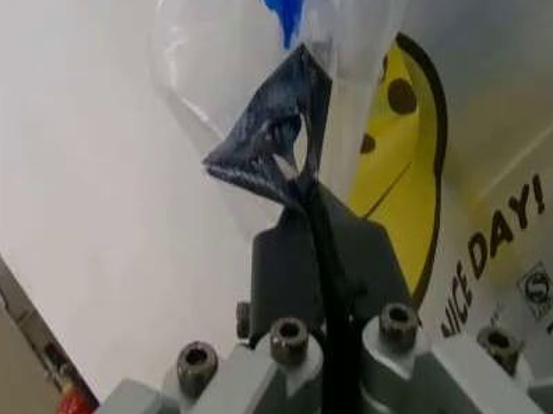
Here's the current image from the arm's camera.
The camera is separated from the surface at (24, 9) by 54.5 centimetres.
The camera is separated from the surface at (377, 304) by 9.9 centimetres.
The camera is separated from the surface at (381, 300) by 10.1 centimetres.
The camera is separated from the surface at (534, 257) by 34.1 centimetres.
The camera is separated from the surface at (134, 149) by 55.3 centimetres.
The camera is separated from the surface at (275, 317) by 9.6 centimetres.
